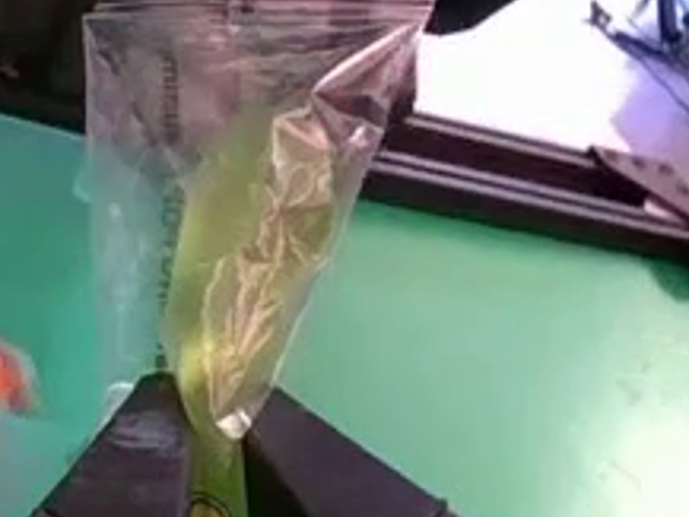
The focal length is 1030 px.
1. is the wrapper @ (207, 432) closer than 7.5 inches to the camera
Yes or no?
yes
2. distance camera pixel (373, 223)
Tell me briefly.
I'd say 19.7 inches.
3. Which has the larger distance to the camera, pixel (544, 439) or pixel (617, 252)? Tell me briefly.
pixel (617, 252)
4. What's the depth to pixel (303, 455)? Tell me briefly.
Somewhere near 3.4 inches.
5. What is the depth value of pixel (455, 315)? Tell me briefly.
Somewhere near 18.5 inches.
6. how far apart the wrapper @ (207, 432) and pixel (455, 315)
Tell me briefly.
Roughly 15.0 inches in a straight line.
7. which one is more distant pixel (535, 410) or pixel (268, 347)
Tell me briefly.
Pixel (535, 410), by depth.
